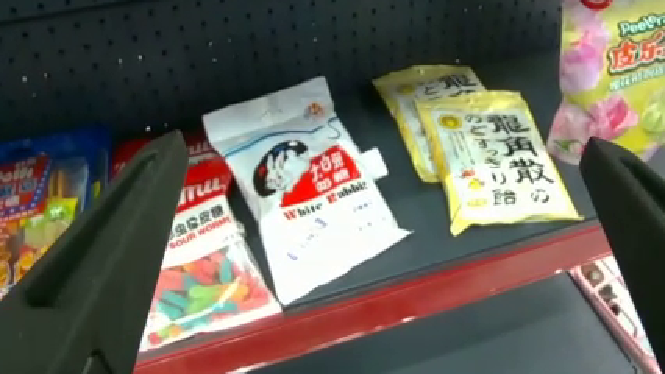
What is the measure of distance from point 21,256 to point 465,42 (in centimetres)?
55.9

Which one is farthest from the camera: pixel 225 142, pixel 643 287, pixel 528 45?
pixel 528 45

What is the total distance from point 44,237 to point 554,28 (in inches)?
26.24

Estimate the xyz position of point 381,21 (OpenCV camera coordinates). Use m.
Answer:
(0.059, -0.200, 0.611)

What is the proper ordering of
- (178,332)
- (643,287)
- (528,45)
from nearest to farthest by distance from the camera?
1. (643,287)
2. (178,332)
3. (528,45)

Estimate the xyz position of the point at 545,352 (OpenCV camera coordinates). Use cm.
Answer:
(34.7, 27.1, 82.9)

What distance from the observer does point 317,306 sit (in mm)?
466

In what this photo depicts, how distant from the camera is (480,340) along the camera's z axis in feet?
2.774

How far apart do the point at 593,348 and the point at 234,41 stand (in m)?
0.733

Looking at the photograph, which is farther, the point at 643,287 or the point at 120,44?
the point at 120,44

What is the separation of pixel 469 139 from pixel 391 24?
0.178m

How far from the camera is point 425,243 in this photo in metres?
0.497

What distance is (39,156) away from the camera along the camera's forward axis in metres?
0.554

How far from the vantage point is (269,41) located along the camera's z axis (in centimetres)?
58.7

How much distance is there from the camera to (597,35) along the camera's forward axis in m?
0.474

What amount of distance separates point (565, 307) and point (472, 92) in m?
0.473

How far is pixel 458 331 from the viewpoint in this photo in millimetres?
856

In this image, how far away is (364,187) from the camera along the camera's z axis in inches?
19.88

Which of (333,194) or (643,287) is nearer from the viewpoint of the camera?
(643,287)

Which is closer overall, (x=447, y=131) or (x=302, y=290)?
(x=302, y=290)

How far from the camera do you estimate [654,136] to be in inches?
21.21

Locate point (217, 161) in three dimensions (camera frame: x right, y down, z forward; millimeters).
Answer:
(-117, -26, 527)

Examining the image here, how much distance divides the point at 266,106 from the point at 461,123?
0.712 ft
